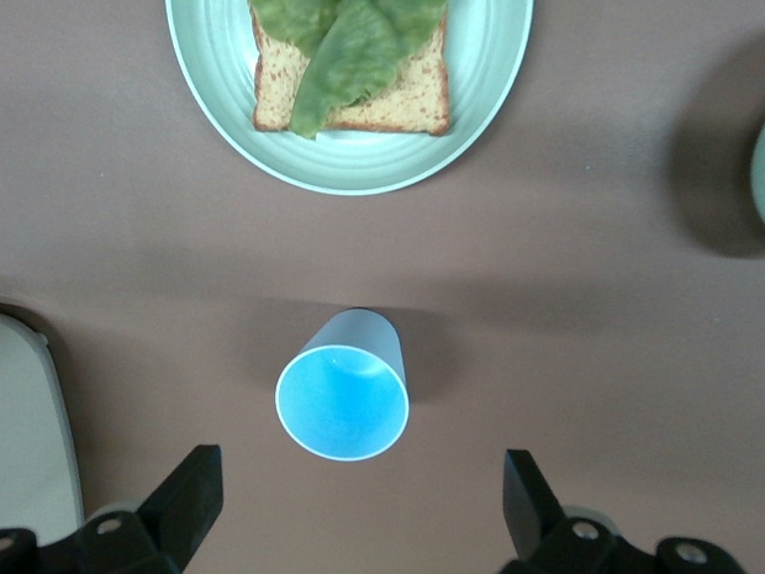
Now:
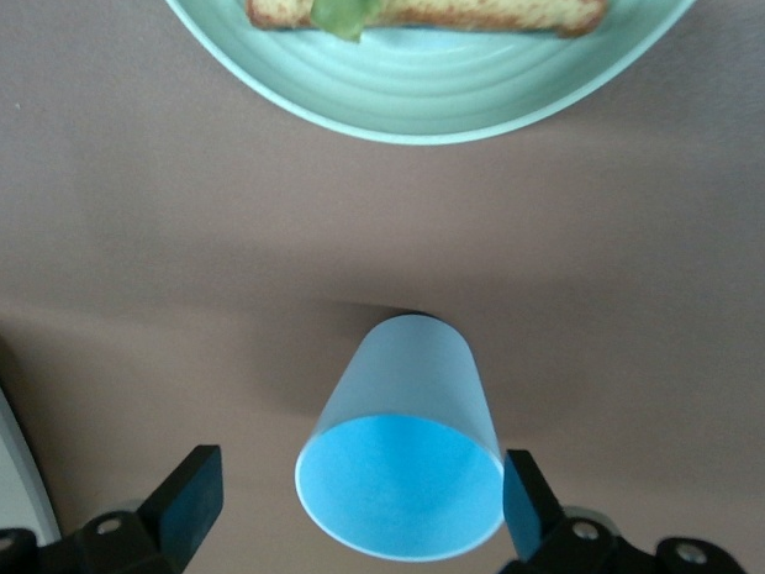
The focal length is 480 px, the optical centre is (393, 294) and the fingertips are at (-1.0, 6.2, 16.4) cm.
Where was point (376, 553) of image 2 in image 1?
[334, 457]
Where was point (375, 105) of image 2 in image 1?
[328, 173]
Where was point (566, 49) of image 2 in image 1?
[435, 142]
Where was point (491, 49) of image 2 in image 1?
[393, 142]
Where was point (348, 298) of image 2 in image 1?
[312, 298]
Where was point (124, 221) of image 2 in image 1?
[162, 248]
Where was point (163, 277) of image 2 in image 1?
[185, 287]
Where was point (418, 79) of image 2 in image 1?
[352, 159]
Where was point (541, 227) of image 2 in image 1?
[434, 247]
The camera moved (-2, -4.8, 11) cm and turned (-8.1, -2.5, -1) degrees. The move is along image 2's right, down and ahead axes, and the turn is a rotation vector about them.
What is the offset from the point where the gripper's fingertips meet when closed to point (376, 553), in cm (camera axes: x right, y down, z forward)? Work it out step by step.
Same point in image 1: (334, 457)
Lens distortion: small
With the camera's turn undone = (334, 457) rotated by (8.1, 2.5, 1) degrees = (355, 383)
Shift in y = 383 - 553 = -170 px
Pixels from centre = 383 - 294 = 89 px
Depth = (focal length * move down - pixels from centre * move ahead) / shift = (480 * (-4.8) - 89 * 11) / (-170) = (-2304 - 979) / (-170) = -3283 / (-170) = 19.3 cm
Right of the camera = (x - centre x) * depth / focal length = (376 - 393) * 19.3 / 480 = -0.7 cm
Down from the camera = (y - centre y) * depth / focal length = (553 - 294) * 19.3 / 480 = 10.4 cm
From the fingertips = (right, down, depth) - fingertips = (-0.7, 10.4, 19.3) - (-1.0, 6.2, 16.4) = (0.3, 4.2, 2.9) cm
If I closed now, would that point be between the fingertips? no
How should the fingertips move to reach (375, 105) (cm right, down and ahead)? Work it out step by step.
Same point in image 1: (328, 173)
Lens distortion: small
With the camera's turn undone = (328, 173) rotated by (8.1, 2.5, 1) degrees = (349, 97)
Shift in x = 349 - 375 = -26 px
Pixels from centre = 349 - 393 = -44 px
Depth = (focal length * move right - pixels from centre * move ahead) / shift = (480 * (-2) - (-44) * 11) / (-26) = (-960 - (-484)) / (-26) = -476 / (-26) = 18.3 cm
Right of the camera = (x - centre x) * depth / focal length = (375 - 393) * 18.3 / 480 = -0.7 cm
Down from the camera = (y - centre y) * depth / focal length = (105 - 294) * 18.3 / 480 = -7.2 cm
From the fingertips = (right, down, depth) - fingertips = (-0.7, -7.2, 18.3) - (-1.0, 6.2, 16.4) = (0.3, -13.4, 1.9) cm
If I closed now, would that point be between the fingertips? no
